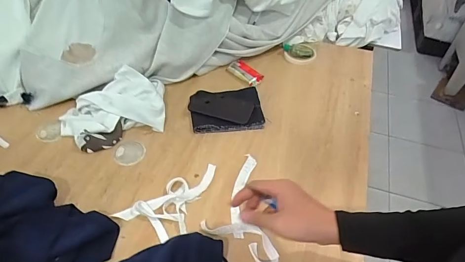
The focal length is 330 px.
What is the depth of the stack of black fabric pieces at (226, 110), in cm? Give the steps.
Opposite edges: (188, 109), (260, 104)
Real size ~ 17.6 cm
Size in pixels = sqrt((260 - 188)**2 + (109 - 104)**2) = 72 px
Distance from the camera = focal length * real size / size in pixels = 330 * 17.6 / 72 = 80.7 cm
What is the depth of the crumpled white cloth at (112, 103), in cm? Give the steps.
Opposite edges: (58, 119), (164, 86)
Real size ~ 25.5 cm
Size in pixels = sqrt((164 - 58)**2 + (119 - 86)**2) = 111 px
Distance from the camera = focal length * real size / size in pixels = 330 * 25.5 / 111 = 75.8 cm
